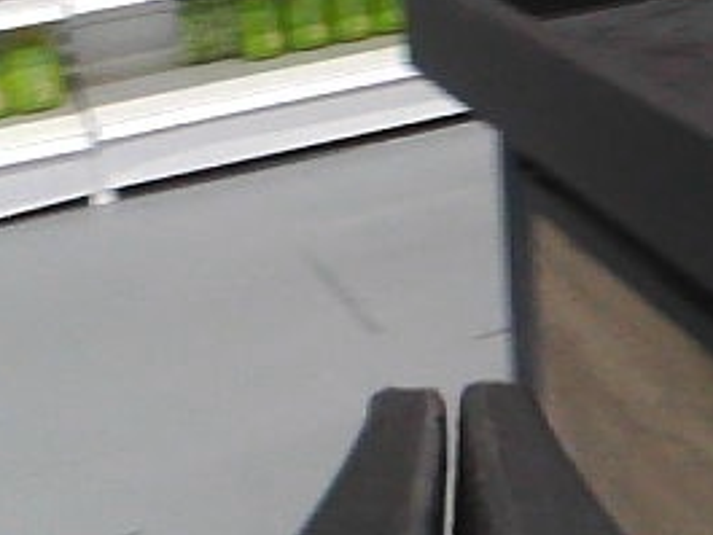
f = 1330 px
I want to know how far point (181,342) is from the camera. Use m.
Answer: 2.238 m
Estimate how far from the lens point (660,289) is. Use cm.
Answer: 100.0 cm
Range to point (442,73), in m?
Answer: 1.147 m
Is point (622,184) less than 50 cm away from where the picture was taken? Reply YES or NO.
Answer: NO
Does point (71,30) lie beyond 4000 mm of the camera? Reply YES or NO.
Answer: NO
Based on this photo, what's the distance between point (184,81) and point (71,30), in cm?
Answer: 28.6 cm
